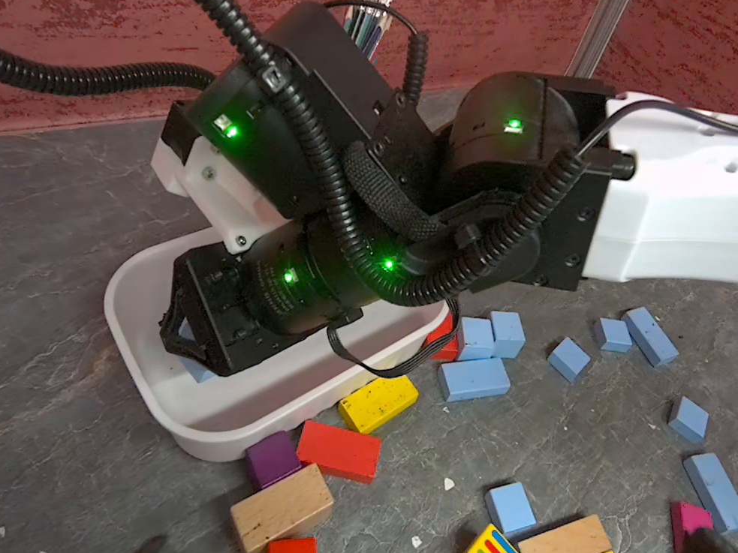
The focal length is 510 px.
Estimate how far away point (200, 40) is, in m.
0.551
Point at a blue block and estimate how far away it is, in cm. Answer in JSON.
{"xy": [720, 500], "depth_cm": 43.7}
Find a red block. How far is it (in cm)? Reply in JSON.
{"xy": [340, 450], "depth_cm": 37.7}
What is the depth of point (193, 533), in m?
0.333
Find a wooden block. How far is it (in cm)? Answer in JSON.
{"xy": [280, 512], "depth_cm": 32.7}
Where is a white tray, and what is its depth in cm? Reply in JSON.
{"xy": [224, 413], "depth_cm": 38.3}
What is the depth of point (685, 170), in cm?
18.4
